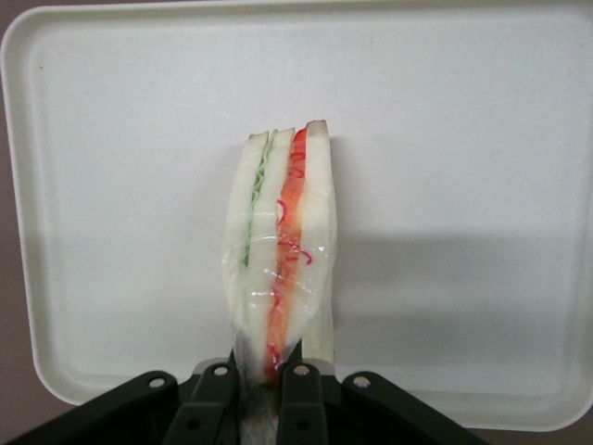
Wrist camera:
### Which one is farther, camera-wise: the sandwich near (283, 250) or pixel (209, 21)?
pixel (209, 21)

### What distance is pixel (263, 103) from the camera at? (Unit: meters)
0.228 metres

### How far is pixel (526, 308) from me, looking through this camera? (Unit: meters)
0.233 metres

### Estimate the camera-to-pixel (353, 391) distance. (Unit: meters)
0.105 metres

